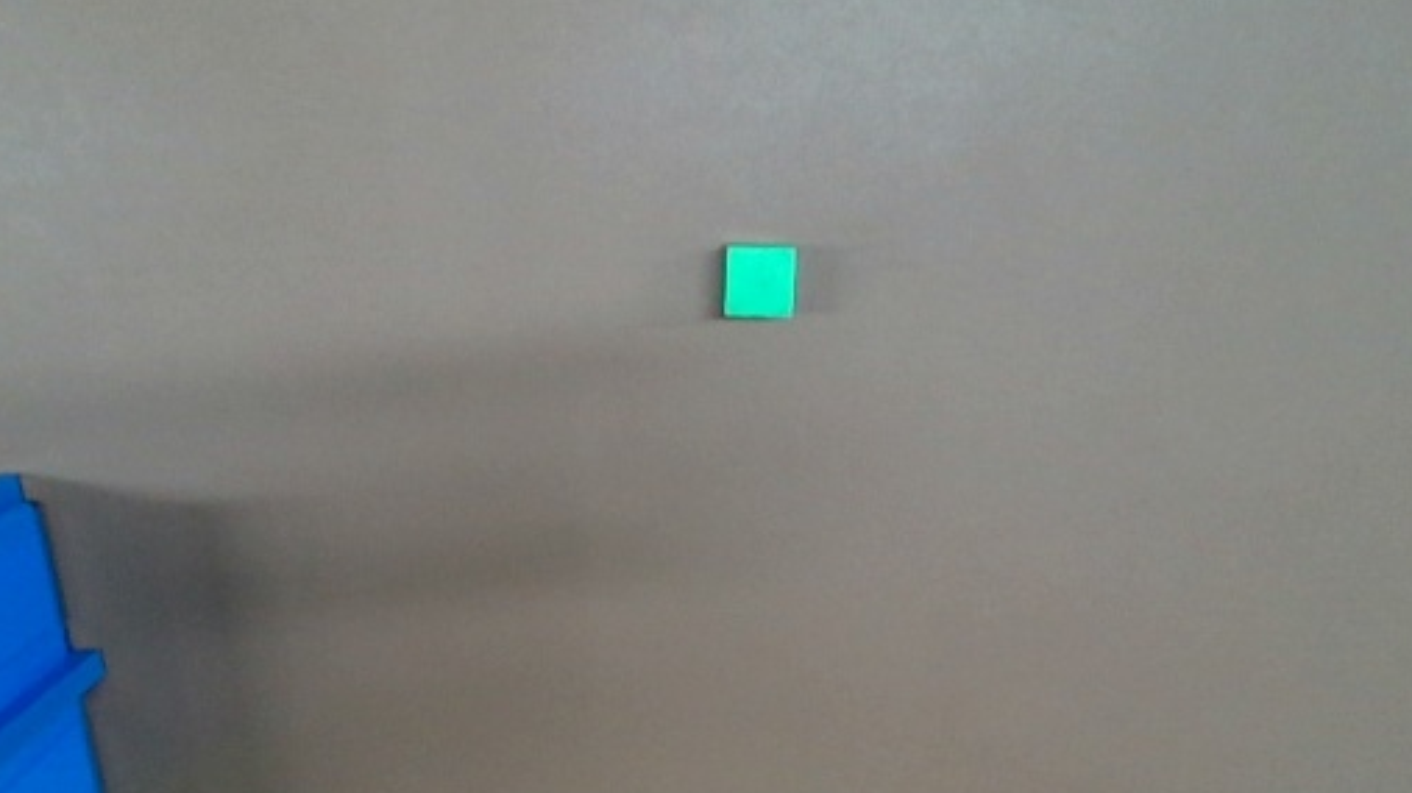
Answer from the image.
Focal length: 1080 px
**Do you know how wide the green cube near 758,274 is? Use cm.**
Approx. 3.6cm

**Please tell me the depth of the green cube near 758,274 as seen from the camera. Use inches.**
Approx. 21.8in

